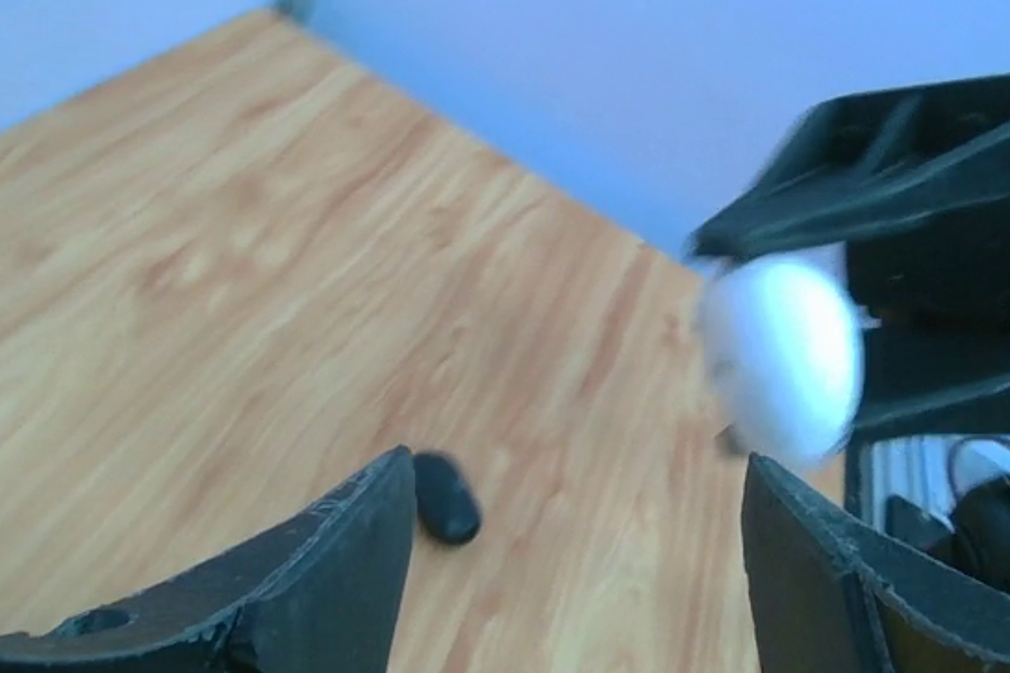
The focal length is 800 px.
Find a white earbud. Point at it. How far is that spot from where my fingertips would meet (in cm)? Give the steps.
Where the fingertips would meet: pixel (577, 467), depth: about 14.9 cm
White earbud: pixel (775, 314), depth: about 15.7 cm
Forward = object depth - fingertip depth = 15.7 - 14.9 = 0.8 cm
Right of the fingertips: about 3.9 cm
Down from the fingertips: about -2.9 cm
Distance = sqrt(forward^2 + right^2 + down^2) = sqrt(0.8^2 + 3.9^2 + (-2.9)^2) = 4.9 cm
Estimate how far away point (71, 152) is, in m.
0.561
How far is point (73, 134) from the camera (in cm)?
57.2
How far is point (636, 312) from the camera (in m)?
0.757
